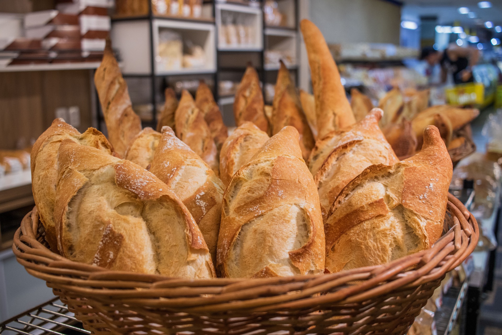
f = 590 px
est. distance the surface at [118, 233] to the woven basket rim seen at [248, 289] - 19 centimeters
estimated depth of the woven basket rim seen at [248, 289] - 60 centimeters
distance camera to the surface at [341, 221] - 79 centimeters
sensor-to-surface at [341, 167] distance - 89 centimeters
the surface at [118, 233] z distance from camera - 70 centimeters
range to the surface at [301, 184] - 75 centimeters
